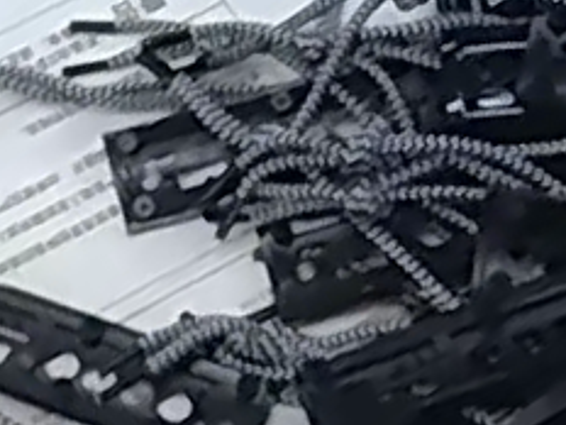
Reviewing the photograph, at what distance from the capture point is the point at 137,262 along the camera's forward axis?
38.5 cm

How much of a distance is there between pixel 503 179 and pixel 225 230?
0.247 feet

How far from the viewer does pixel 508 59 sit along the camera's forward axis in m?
0.382

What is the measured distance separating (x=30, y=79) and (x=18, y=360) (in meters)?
0.085

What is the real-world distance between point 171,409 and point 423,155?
0.298 ft

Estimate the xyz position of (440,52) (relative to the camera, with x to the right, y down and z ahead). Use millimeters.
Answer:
(42, -43, 389)

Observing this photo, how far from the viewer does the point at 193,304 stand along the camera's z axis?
381 mm

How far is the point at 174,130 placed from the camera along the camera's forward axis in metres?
0.398

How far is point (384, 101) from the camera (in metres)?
0.389

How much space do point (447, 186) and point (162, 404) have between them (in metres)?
0.092

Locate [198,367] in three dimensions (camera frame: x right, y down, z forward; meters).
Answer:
(-0.022, 0.040, 0.367)

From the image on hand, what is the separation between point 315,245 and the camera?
0.385m

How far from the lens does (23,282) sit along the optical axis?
1.254 feet

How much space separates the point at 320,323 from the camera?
372 millimetres

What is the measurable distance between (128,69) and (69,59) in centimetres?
1.9

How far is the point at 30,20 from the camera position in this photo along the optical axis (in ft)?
1.355

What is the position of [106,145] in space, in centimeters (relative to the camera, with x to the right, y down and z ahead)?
(-4.9, -1.9, 39.1)

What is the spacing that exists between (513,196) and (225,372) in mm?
85
